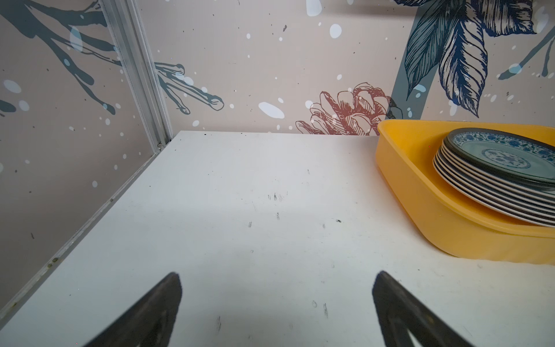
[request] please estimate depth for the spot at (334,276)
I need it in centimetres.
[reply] Around 20.9 centimetres.
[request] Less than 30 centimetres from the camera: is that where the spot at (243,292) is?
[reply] yep
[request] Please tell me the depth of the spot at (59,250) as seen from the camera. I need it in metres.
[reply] Approximately 0.271 metres.
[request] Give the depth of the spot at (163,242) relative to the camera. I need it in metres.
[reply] The spot at (163,242) sits about 0.234 metres away.
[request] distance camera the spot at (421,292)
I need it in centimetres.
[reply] The depth is 19.8 centimetres.
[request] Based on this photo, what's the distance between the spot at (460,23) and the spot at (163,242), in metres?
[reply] Looks like 0.631 metres.
